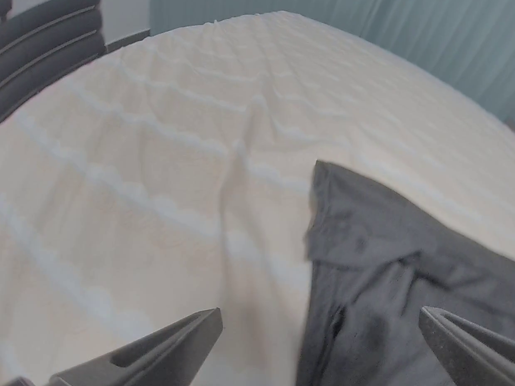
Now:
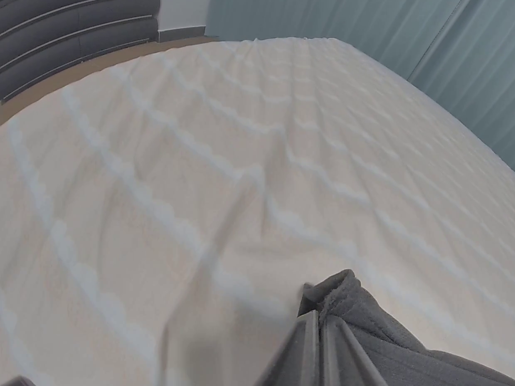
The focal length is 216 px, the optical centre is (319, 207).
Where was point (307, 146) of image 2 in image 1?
[289, 88]
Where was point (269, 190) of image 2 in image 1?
[270, 117]
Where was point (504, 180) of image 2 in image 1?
[467, 108]
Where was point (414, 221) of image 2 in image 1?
[390, 131]
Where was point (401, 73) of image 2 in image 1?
[352, 32]
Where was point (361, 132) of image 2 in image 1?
[330, 76]
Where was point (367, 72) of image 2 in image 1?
[321, 34]
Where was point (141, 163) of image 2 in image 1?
[159, 116]
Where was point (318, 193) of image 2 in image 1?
[308, 116]
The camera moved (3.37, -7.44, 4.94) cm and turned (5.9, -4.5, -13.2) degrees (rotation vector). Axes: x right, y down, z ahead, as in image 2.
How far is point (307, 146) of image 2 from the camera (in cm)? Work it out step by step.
In image 1: (289, 88)
Lens distortion: too large to triangulate
Depth by eye ~ 27.5 cm
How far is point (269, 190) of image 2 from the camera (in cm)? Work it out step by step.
In image 1: (270, 117)
Lens distortion: too large to triangulate
Depth by eye ~ 20.8 cm
